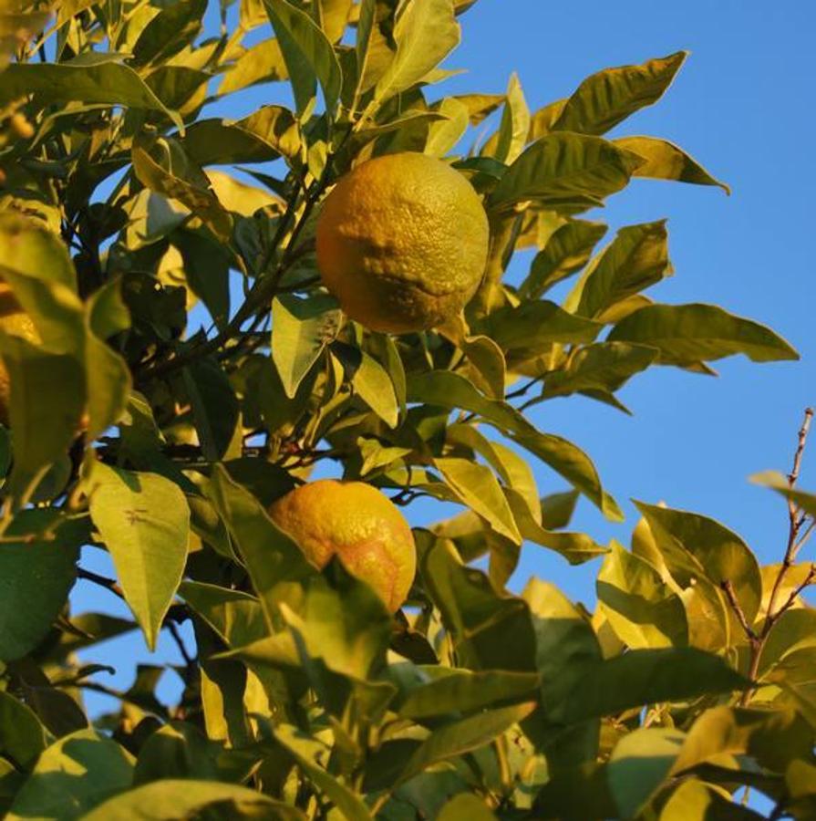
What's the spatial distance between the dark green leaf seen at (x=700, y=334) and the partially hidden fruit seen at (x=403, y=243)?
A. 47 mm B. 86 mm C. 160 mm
C
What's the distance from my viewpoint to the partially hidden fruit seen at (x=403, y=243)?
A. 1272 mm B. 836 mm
B
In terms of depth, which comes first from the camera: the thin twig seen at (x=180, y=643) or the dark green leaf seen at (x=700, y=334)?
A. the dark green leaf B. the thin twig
A
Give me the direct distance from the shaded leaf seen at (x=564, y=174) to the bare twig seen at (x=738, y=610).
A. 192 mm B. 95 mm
A
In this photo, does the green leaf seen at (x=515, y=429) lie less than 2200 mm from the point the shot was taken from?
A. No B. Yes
B
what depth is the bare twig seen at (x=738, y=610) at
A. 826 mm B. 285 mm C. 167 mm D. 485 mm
A
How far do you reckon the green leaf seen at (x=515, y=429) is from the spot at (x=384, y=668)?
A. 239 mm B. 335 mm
A
